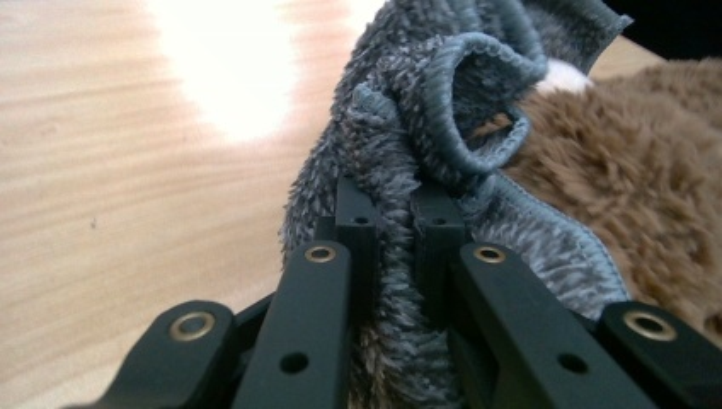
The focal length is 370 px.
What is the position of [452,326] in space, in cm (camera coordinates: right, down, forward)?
(2.0, 2.6, 8.0)

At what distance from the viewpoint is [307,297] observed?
0.063 meters

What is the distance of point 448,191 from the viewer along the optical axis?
0.346 ft

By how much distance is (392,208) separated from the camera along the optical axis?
3.77 inches

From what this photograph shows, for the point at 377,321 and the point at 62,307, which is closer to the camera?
the point at 377,321

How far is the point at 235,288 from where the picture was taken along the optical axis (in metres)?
0.188

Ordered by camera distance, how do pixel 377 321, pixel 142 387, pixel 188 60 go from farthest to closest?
pixel 188 60, pixel 377 321, pixel 142 387

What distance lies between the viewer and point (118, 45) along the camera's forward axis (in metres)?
0.315

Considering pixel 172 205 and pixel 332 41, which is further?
pixel 332 41

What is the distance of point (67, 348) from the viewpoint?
0.159m

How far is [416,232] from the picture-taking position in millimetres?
88

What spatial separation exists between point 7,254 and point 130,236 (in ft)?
0.177

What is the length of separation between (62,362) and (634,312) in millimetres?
202

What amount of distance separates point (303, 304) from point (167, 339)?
2.1 cm

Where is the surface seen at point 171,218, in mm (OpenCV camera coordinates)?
(-108, 8, 209)

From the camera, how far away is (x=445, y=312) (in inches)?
3.30

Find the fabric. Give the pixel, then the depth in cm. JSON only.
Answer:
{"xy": [426, 171], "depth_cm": 10.3}

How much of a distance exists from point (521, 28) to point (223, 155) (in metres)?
0.195
